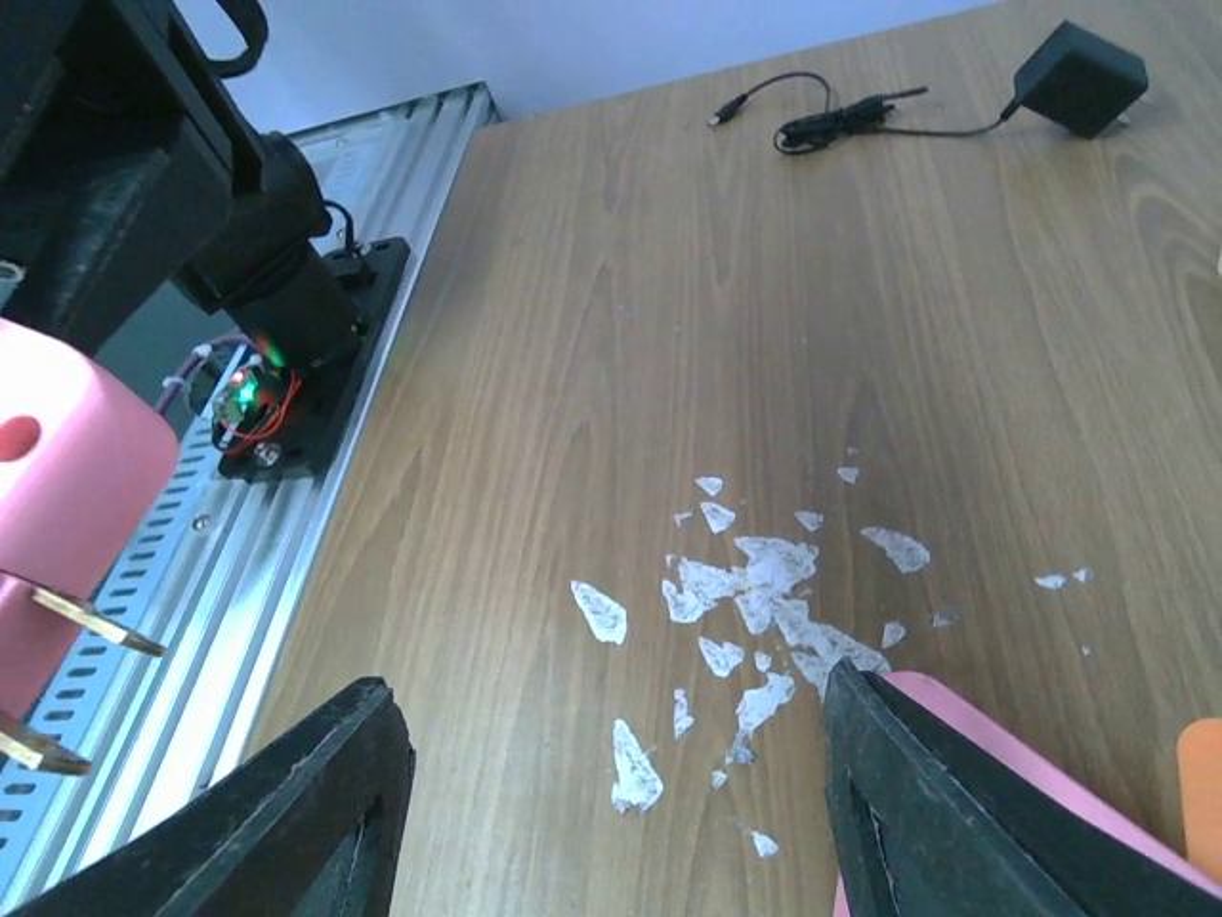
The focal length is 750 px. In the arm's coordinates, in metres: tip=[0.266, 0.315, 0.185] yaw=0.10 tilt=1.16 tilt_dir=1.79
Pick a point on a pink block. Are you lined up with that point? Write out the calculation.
Pink block: pixel (86, 449)
Where the gripper would land, going straight down: below the picture
Offset right in the picture ≈ -0.050 m
Offset up in the picture ≈ 0.019 m
Picture right, in the arm's axes = (cos(yaw), sin(yaw)) = (cos(0.10), sin(0.10)) = (0.995, 0.100)
Picture up, in the arm's axes = (-sin(yaw), cos(yaw)) = (-0.100, 0.995)
Move = offset right × picture right + offset up × picture up = -0.050 × (0.995, 0.100) + 0.019 × (-0.100, 0.995) = (-0.052, 0.014) m
Goal = tip + move = (0.266, 0.315) + (-0.052, 0.014) = (0.214, 0.329) m
Length of the move = √((-0.052)² + 0.014²) = 0.054 m
Lined up (within 0.02 m)? 0.054 ≥ 0.02, so no
